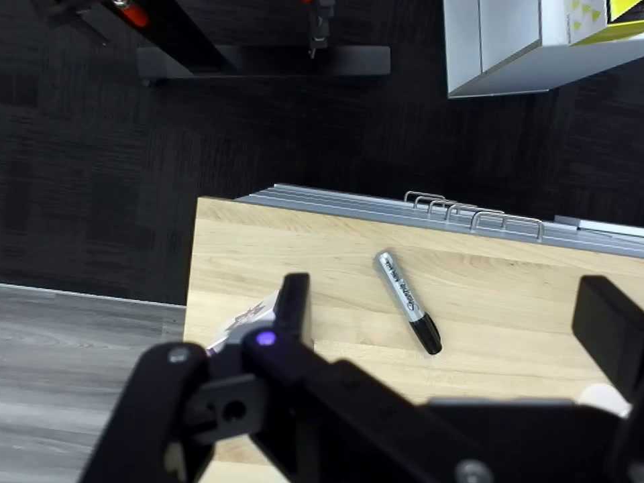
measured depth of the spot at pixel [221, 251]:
58.2 centimeters
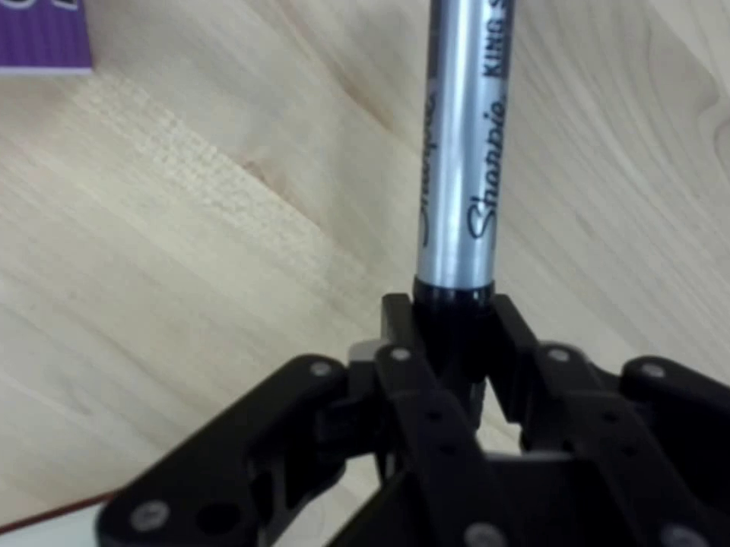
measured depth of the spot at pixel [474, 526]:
7.2 centimeters
